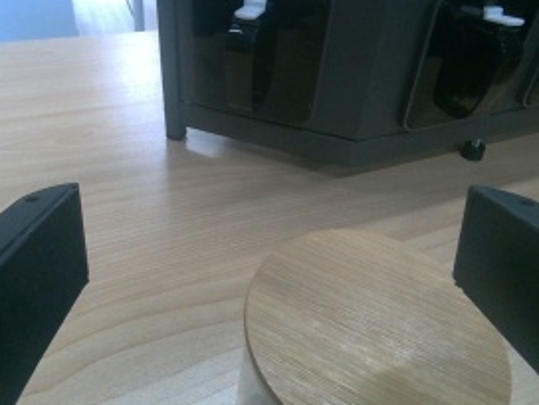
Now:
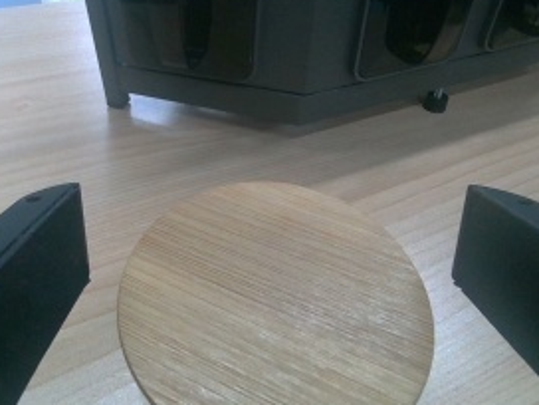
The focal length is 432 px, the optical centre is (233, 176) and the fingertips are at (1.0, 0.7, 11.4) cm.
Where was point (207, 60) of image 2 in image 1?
[268, 104]
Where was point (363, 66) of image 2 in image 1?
[411, 118]
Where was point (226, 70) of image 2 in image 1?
[286, 114]
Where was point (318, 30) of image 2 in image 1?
[374, 85]
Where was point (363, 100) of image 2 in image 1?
[408, 147]
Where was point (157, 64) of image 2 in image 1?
[222, 105]
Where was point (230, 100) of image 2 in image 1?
[287, 141]
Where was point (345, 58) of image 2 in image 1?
[396, 110]
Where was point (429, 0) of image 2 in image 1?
[477, 63]
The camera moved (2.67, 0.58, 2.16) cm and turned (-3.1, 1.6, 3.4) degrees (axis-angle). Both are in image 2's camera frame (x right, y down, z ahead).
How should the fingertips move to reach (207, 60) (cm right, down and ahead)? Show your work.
In image 1: (268, 104)
Lens distortion: small
Corrected for the turn = (268, 104) rotated by (3.1, -1.6, -3.4) degrees = (251, 78)
Shift in x = 251 - 207 = 44 px
Pixels from centre = 251 - 233 = 18 px
Depth = (focal length * move right - pixels from centre * move ahead) / shift = (432 * 2.67 - 18 * 2.16) / 44 = (1153.44 - 38.88) / 44 = 1114.56 / 44 = 25.3 cm
Right of the camera = (x - centre x) * depth / focal length = (207 - 233) * 25.3 / 432 = -1.5 cm
Down from the camera = (y - centre y) * depth / focal length = (60 - 176) * 25.3 / 432 = -6.8 cm
Offset = (right, down, depth) - fingertips = (-1.5, -6.8, 25.3) - (1.0, 0.7, 11.4) = (-2.5, -7.5, 13.9) cm
If I closed now, would that point be between the fingertips? no
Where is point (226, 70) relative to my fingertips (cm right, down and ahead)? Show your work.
In image 1: (286, 114)
Lens distortion: small
Corrected for the turn = (286, 114) rotated by (3.1, -1.6, -3.4) degrees = (270, 87)
Shift in x = 270 - 226 = 44 px
Pixels from centre = 270 - 233 = 37 px
Depth = (focal length * move right - pixels from centre * move ahead) / shift = (432 * 2.67 - 37 * 2.16) / 44 = (1153.44 - 79.92) / 44 = 1073.52 / 44 = 24.4 cm
Right of the camera = (x - centre x) * depth / focal length = (226 - 233) * 24.4 / 432 = -0.4 cm
Down from the camera = (y - centre y) * depth / focal length = (70 - 176) * 24.4 / 432 = -6.0 cm
Offset = (right, down, depth) - fingertips = (-0.4, -6.0, 24.4) - (1.0, 0.7, 11.4) = (-1.4, -6.7, 13.0) cm
If I closed now, would that point be between the fingertips? no
